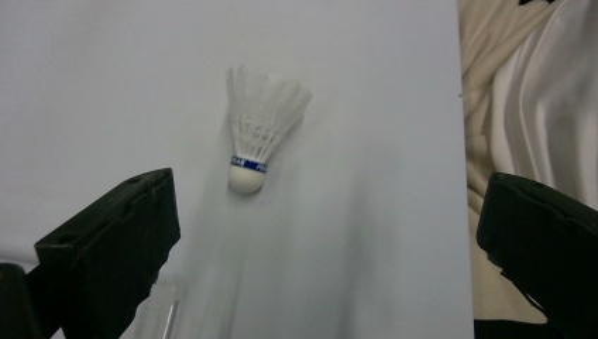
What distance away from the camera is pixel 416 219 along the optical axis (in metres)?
0.205

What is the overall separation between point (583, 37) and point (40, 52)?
0.494 metres

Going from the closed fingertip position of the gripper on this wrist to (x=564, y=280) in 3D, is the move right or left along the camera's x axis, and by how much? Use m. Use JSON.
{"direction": "right", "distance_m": 0.047}

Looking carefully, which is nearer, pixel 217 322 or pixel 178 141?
pixel 217 322

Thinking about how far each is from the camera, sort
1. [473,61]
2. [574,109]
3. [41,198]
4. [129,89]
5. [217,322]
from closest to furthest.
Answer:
[217,322]
[574,109]
[41,198]
[129,89]
[473,61]

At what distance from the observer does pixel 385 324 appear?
186 millimetres

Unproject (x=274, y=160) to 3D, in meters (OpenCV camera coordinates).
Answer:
(-0.019, -0.007, 0.233)

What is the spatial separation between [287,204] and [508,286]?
18.2cm

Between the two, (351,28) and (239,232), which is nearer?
(239,232)

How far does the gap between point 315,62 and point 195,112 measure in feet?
0.360

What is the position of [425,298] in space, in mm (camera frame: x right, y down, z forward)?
(78, 80, 188)

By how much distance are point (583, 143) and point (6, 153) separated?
0.462 metres

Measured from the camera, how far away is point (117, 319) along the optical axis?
6.5 centimetres

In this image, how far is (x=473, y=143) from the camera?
0.272 meters

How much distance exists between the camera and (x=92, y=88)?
281 mm

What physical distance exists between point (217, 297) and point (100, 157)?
15.5 centimetres

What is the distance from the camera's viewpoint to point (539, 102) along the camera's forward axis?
245 mm

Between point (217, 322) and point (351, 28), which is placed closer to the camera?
point (217, 322)

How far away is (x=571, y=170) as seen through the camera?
22.0 cm

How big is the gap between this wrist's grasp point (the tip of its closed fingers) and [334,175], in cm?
11.1

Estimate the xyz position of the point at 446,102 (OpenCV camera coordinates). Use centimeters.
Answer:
(11.2, -5.1, 23.3)

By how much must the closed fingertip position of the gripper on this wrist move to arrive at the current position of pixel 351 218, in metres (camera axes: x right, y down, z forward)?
(0.027, 0.026, 0.097)

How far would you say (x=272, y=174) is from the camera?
229 mm

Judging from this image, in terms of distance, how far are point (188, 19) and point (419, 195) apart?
268 mm

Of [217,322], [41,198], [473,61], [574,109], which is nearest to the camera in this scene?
[217,322]

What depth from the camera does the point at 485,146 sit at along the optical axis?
0.867 ft

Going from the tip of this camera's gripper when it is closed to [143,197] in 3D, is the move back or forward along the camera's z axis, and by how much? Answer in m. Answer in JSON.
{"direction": "back", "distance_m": 0.038}
